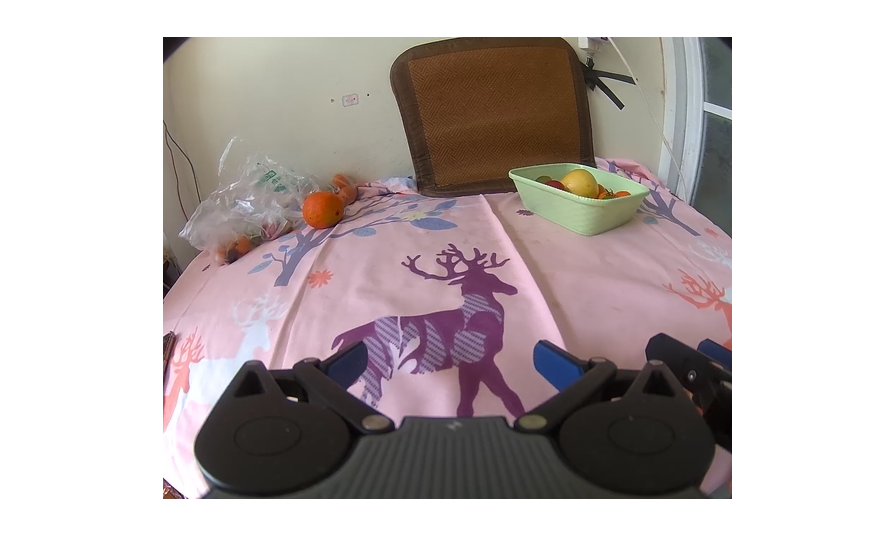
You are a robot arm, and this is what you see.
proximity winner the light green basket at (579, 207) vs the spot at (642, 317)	the spot at (642, 317)
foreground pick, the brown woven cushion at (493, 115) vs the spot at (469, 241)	the spot at (469, 241)
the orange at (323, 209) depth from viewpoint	37 centimeters
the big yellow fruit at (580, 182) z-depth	30 centimeters
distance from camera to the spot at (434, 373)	17 centimeters
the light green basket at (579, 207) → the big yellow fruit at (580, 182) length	6 centimeters
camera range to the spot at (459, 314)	21 centimeters
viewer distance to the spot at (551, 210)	32 centimeters
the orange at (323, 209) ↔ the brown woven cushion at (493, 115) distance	36 centimeters
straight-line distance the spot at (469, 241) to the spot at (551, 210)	12 centimeters
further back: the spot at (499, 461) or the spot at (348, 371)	the spot at (348, 371)
